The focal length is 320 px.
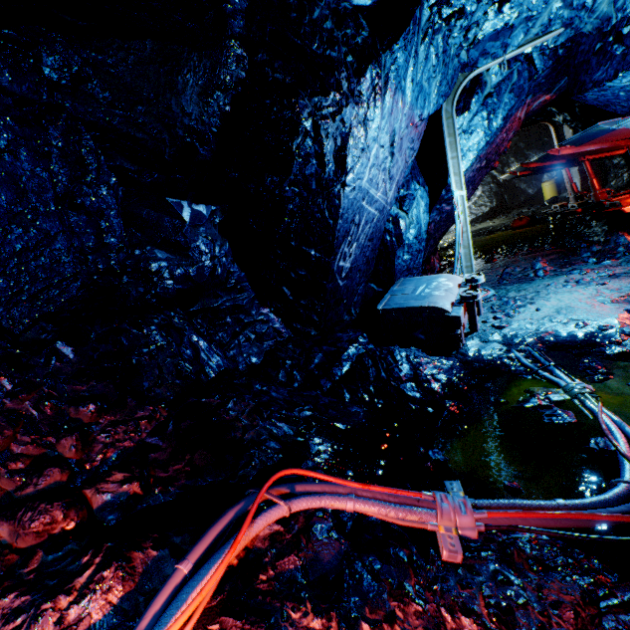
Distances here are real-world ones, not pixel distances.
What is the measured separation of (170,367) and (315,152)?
2501mm

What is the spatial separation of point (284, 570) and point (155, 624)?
1.84ft

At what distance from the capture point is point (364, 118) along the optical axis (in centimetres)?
359

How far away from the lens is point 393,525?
198 centimetres

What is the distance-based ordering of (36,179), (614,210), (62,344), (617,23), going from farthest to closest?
(614,210)
(617,23)
(62,344)
(36,179)

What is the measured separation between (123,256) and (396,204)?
14.1 ft

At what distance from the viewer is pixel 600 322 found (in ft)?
12.5

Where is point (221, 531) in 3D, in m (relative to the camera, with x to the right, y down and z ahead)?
(-0.50, 1.16, 1.70)

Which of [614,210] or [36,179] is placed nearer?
[36,179]

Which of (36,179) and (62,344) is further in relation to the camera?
(62,344)

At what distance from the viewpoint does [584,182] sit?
1468 centimetres

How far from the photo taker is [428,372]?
3657mm

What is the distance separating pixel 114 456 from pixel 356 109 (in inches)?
151

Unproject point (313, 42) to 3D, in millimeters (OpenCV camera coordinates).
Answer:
(-16, -2435, 2847)

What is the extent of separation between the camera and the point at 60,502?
174 centimetres

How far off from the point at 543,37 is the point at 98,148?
606 cm

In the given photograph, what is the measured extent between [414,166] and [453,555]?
5536 mm

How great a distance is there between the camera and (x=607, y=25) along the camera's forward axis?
4.26 meters

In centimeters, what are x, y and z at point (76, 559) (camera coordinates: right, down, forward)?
(-119, 122, 159)

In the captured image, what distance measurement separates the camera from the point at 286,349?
4.22 metres

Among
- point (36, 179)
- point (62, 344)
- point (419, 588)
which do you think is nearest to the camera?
point (419, 588)

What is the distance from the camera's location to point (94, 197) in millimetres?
2358

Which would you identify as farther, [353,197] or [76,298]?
[353,197]
